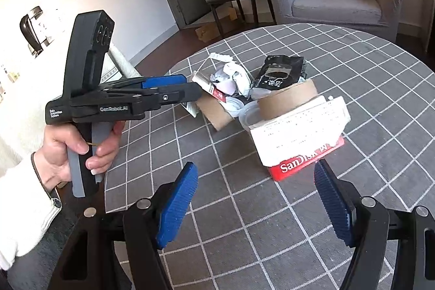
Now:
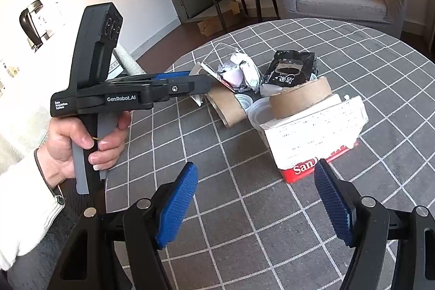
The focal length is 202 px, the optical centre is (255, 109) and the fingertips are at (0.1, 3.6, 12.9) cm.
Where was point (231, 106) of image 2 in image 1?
[220, 112]
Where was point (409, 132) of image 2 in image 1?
[396, 131]
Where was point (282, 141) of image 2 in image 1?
[266, 140]
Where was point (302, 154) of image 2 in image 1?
[286, 152]
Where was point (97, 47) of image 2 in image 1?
[89, 55]
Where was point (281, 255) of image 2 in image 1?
[269, 249]
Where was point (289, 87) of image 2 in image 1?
[276, 90]
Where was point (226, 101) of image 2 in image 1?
[217, 104]
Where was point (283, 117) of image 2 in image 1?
[270, 118]
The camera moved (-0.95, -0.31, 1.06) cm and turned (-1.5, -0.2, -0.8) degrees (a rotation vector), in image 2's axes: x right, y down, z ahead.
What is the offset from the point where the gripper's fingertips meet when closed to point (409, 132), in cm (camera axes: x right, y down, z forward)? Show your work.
Match in image 1: (396, 131)
Lens distortion: too large to triangulate
Depth by eye ≈ 15.7 cm
Right of the camera ≈ 15.4 cm
Down from the camera ≈ 2.3 cm
Offset = (right, down, depth) - fingertips = (15.4, 2.3, 15.7) - (0.1, 3.6, 12.9) = (15.3, -1.3, 2.8) cm
Between the fingers? no
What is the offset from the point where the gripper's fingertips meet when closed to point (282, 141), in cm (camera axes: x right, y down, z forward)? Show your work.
Match in image 1: (266, 140)
Lens distortion: small
Without the rotation = (266, 140) rotated by (1.5, 0.2, 0.8) degrees = (266, 135)
Shift in x = 266 - 282 = -16 px
Pixels from centre = 266 - 255 = 11 px
Depth = (focal length × move right - pixels from centre × move ahead) / shift = (202 × (-0.95) - 11 × 1.06) / (-16) = (-191.9 - 11.66) / (-16) = -203.56 / (-16) = 12.7 cm
Right of the camera = (x - centre x) × depth / focal length = (282 - 255) × 12.7 / 202 = 1.7 cm
Down from the camera = (y - centre y) × depth / focal length = (141 - 109) × 12.7 / 202 = 2.0 cm
Offset = (right, down, depth) - fingertips = (1.7, 2.0, 12.7) - (0.1, 3.6, 12.9) = (1.6, -1.6, -0.2) cm
Between the fingers? maybe
